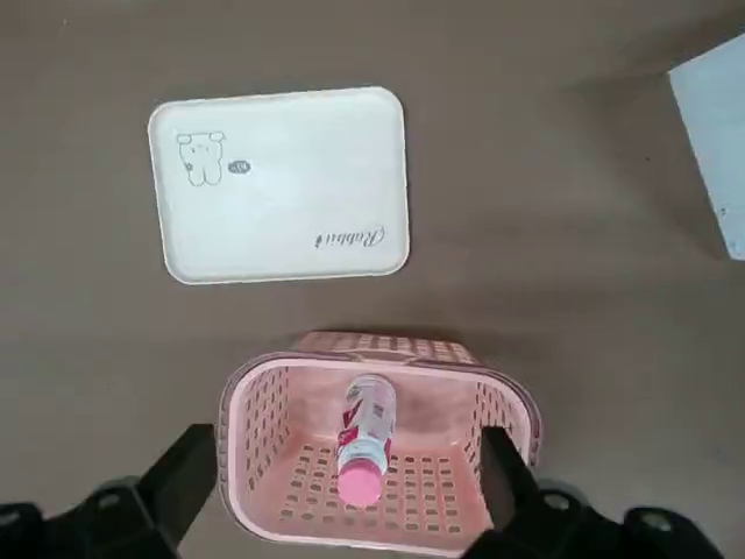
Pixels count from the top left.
(1) How far is the cap at x=361, y=478 beyond where the jaws currently end, along the gripper axis? Answer in cm. Return JSON.
Solution: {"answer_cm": 22.0}
(2) Vertical offset of the cap at x=361, y=478 w.r.t. gripper axis, tool frame. Answer in cm. Return JSON. Count up as positive.
Solution: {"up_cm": -14.6}
(3) if the hand moves 50 cm straight ahead, does it still fall short of the bottle at x=368, y=418
Return JSON.
Solution: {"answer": false}
(4) What's the range from the camera to the pink basket at x=281, y=407? Answer in cm. Return JSON.
Solution: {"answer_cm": 56.3}
(5) Relative to my fingertips, how far to the side is the pink basket at x=281, y=407? Answer in cm. Return JSON. Use signs: + is right.
Solution: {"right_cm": -11.5}
